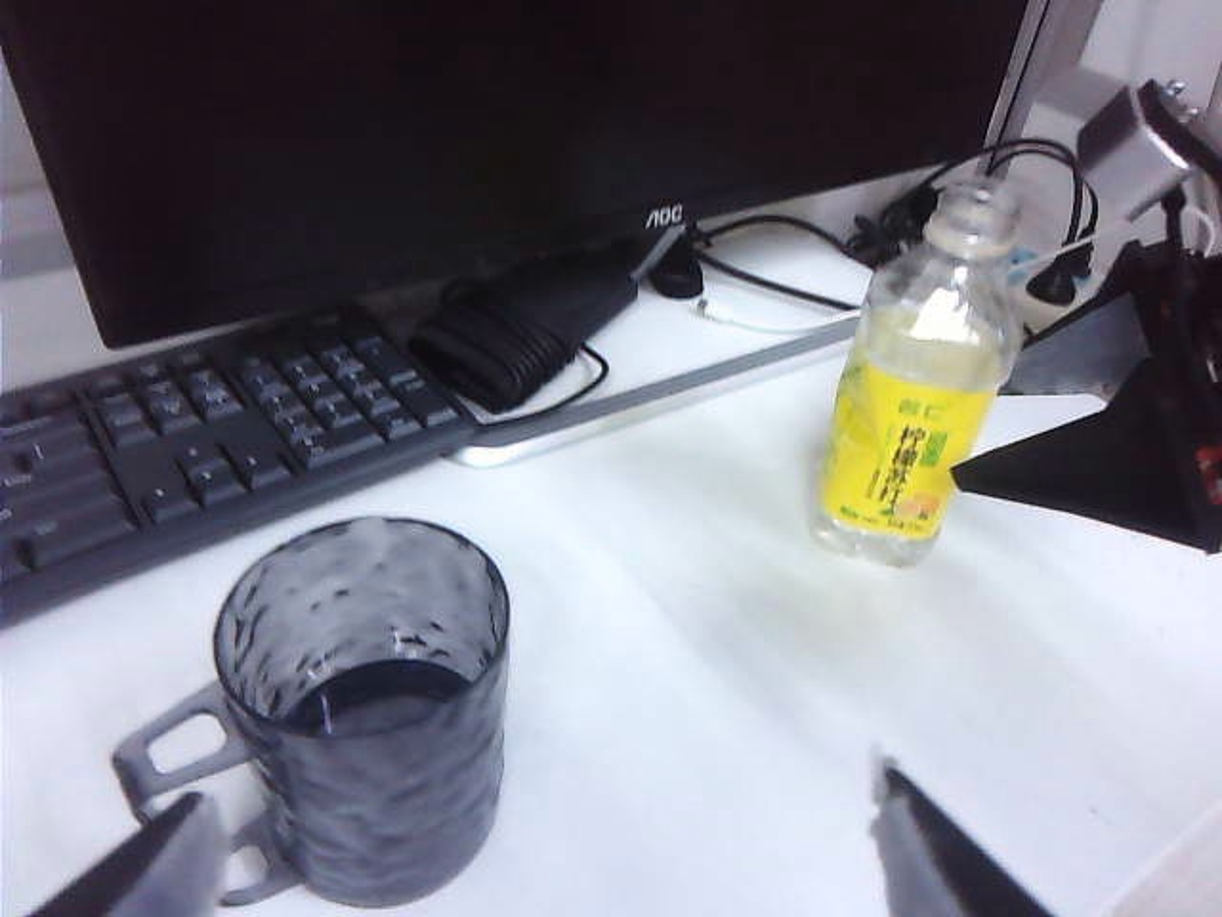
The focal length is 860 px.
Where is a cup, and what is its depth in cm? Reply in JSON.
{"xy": [363, 639], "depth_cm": 28.8}
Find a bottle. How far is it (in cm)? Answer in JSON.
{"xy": [940, 333], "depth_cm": 31.5}
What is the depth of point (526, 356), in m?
0.461
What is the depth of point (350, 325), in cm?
47.0
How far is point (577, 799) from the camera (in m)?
0.301
